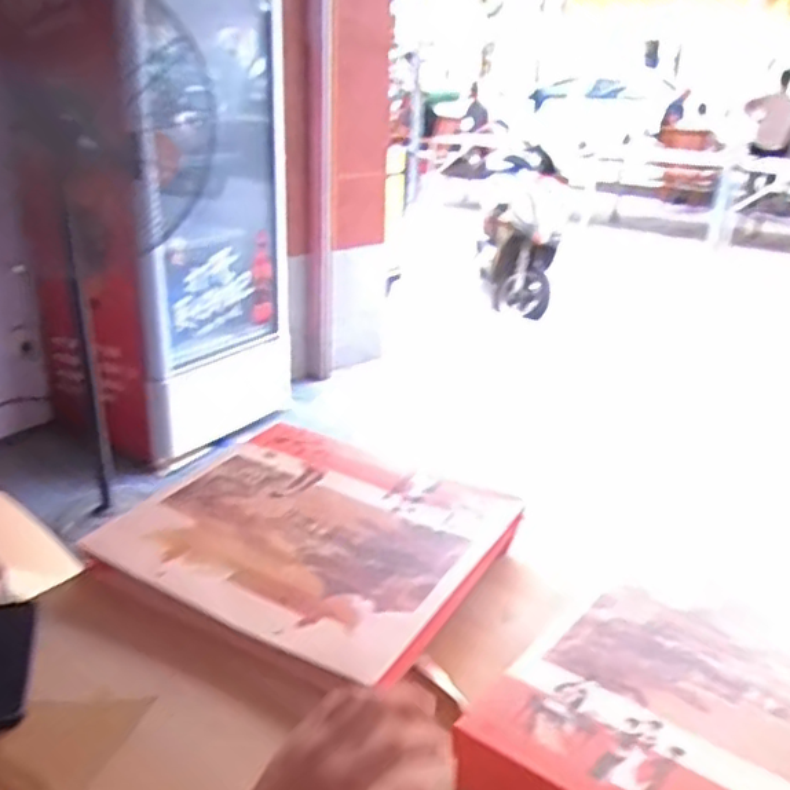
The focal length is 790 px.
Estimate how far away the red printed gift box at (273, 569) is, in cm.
90.7
